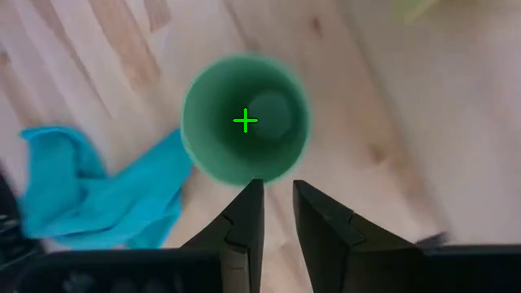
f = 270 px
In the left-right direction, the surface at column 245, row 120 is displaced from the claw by 3 cm left.
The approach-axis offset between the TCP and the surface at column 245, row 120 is 19 cm.
